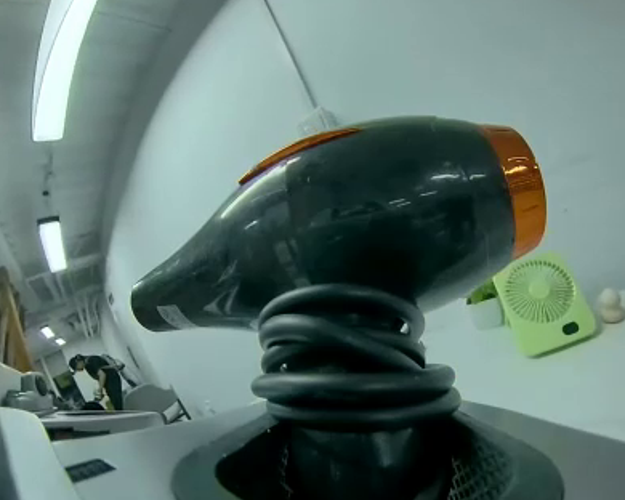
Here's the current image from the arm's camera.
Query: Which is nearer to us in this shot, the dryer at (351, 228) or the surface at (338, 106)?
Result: the dryer at (351, 228)
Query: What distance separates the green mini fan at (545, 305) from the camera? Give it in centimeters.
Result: about 25.9 cm
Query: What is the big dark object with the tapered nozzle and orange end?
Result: A hair dryer
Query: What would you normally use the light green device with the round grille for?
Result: Blowing air to cool someone
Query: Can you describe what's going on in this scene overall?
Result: A dark appliance with orange trim and a thick cord coiled around its lower part fills the foreground, in front of a pale wall. A light green item and a plant in a white pot sit on a white surface to the right. In the background on the left, a person in dark clothes and a cap is bending over in a room lit by ceiling lights.
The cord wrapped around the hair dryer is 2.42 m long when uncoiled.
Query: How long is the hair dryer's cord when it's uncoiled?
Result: 2.42 m
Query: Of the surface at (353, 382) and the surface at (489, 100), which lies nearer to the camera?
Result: the surface at (353, 382)
